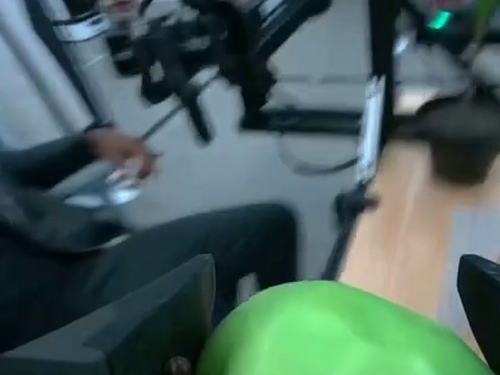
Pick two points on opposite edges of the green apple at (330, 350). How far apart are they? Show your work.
True size: about 5.8 cm
Opposite edges: (205, 350), (472, 350)
Apparent size = 472 - 205 = 267 px
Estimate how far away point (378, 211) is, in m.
0.530
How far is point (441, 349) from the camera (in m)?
0.076
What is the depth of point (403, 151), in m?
0.623
